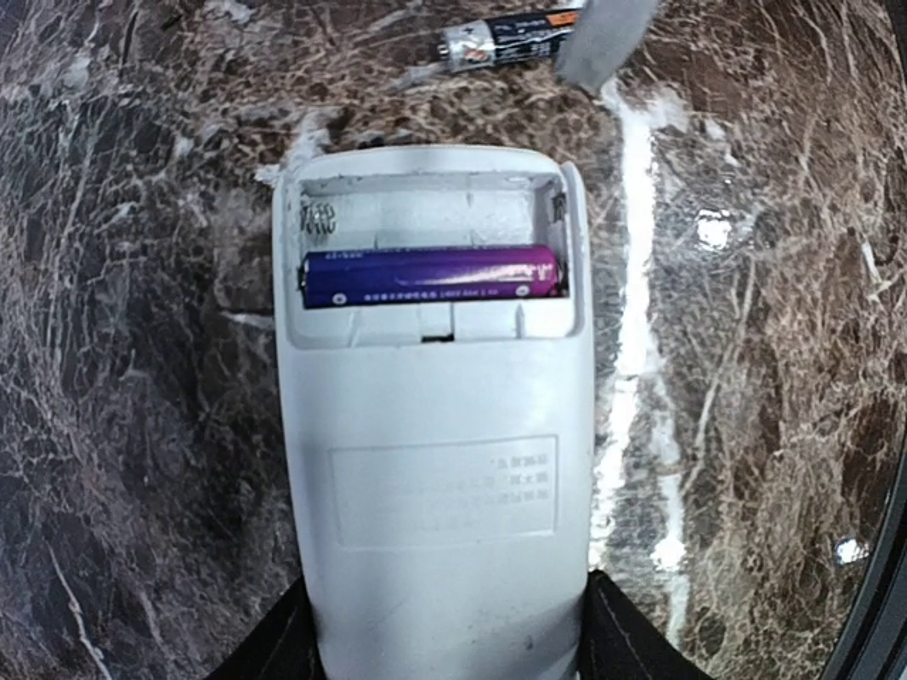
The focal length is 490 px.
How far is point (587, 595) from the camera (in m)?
0.084
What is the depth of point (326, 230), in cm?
8.3
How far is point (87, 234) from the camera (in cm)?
9.6
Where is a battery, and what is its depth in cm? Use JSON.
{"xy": [508, 272], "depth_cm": 8.1}
